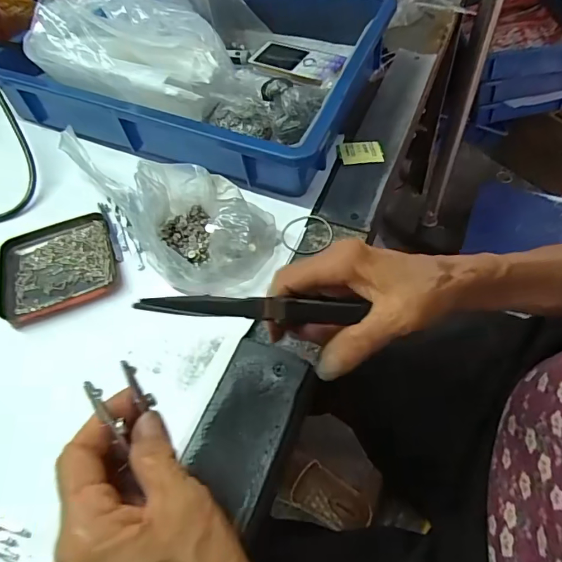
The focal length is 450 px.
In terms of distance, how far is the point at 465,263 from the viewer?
0.279 metres

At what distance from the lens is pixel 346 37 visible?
1.812ft

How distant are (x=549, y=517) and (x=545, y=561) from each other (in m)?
0.022

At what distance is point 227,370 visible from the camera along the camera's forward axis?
1.093 feet

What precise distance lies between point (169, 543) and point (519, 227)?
47.57 inches

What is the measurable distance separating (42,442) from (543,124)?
141.5 cm

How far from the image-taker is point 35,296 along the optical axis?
399 mm

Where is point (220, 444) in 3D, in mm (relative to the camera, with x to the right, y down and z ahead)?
(-39, 104, 303)

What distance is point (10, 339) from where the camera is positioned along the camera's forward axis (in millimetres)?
373

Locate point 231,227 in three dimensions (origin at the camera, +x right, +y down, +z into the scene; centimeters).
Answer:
(-4.5, -4.9, 39.9)

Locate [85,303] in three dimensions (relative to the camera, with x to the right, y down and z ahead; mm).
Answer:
(-166, 18, 385)

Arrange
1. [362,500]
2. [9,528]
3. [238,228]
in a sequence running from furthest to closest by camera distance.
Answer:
[362,500] → [238,228] → [9,528]

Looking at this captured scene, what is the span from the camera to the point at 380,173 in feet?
1.484

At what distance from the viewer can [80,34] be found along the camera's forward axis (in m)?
0.441

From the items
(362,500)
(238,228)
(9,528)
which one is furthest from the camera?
(362,500)

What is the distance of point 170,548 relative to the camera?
18.5 centimetres

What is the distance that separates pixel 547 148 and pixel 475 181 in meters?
0.249

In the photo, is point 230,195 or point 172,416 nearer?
point 172,416

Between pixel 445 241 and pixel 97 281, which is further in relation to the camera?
pixel 445 241

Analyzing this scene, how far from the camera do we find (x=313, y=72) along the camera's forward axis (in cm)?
52.4

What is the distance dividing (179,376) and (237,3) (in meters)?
0.480

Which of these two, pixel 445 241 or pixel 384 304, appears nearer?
pixel 384 304

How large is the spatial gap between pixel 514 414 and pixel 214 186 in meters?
0.305
